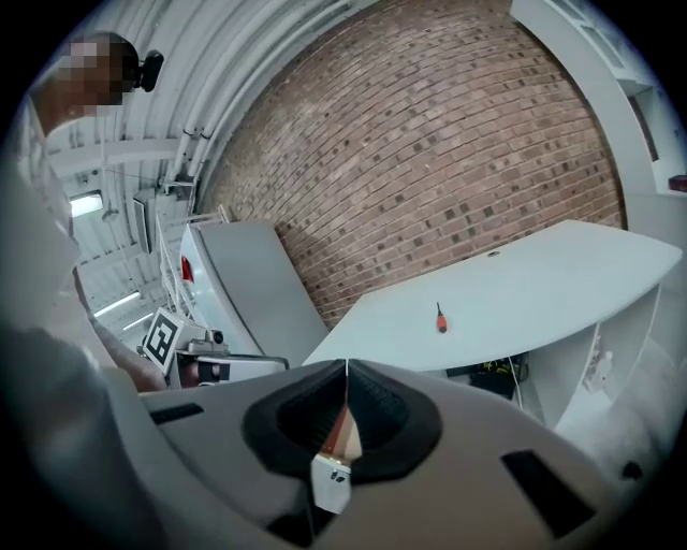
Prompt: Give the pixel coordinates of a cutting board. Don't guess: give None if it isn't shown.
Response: None

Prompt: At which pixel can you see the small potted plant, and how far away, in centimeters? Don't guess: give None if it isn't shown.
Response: None

Prompt: Do you see a screwdriver anywhere? Write 1 for yes and 0 for no.
Response: 1

